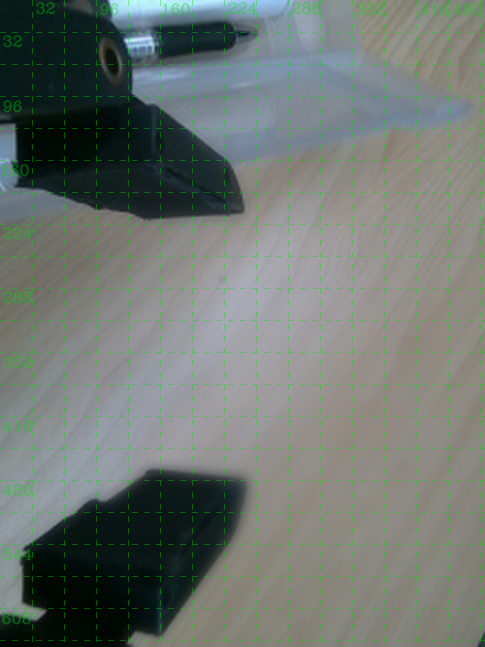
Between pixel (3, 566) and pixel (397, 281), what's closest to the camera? Pixel (3, 566) is closer.
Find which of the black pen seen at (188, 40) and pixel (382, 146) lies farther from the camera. The more distant is pixel (382, 146).
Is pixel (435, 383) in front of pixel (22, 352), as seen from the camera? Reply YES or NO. NO
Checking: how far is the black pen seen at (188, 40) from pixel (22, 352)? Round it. It's about 15 centimetres.
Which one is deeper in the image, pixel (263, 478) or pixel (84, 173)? It's pixel (263, 478).
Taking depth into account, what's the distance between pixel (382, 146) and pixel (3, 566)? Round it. It's about 28 centimetres.
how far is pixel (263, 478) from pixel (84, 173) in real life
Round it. It comes to 21 centimetres.
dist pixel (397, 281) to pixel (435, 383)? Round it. About 8 centimetres apart.
